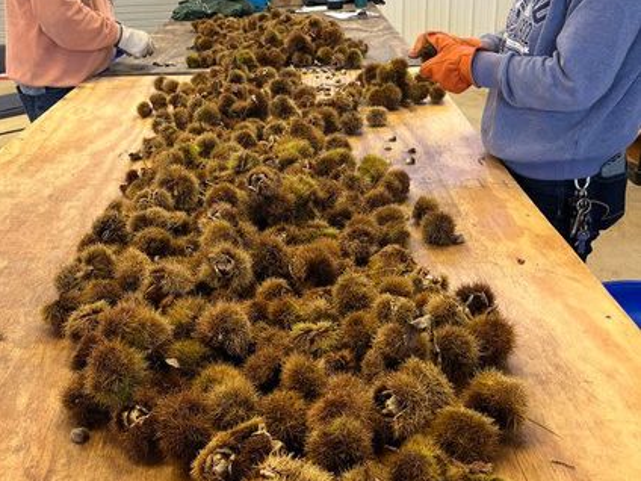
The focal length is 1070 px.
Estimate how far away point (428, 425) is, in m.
2.10
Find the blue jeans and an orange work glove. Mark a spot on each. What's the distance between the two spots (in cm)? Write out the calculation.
Blue jeans: at (566, 201), depth ≈ 298.5 cm
Orange work glove: at (440, 40), depth ≈ 312.2 cm
Difference across the image ≈ 57.4 cm
Depth difference = 312.2 − 298.5 = 13.7 cm
Total distance = √(difference across the image² + depth difference²) = √(57.4² + 13.7²) = 59.0 cm
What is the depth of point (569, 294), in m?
2.44
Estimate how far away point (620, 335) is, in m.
2.33
